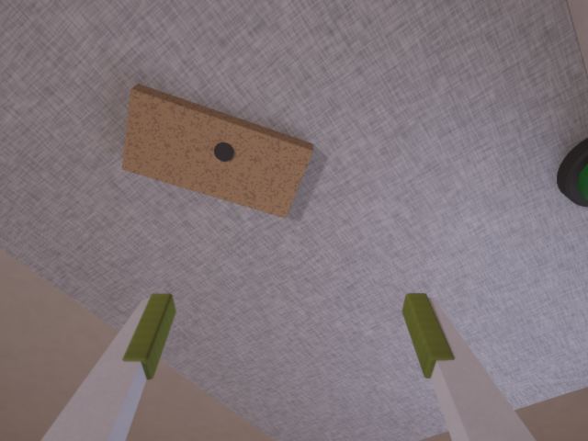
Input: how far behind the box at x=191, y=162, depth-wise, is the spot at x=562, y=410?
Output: 143.5 cm
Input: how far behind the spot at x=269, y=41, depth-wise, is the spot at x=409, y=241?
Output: 13.2 cm
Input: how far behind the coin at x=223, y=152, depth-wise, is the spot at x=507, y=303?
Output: 15.7 cm
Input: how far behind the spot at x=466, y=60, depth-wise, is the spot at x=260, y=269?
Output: 15.2 cm
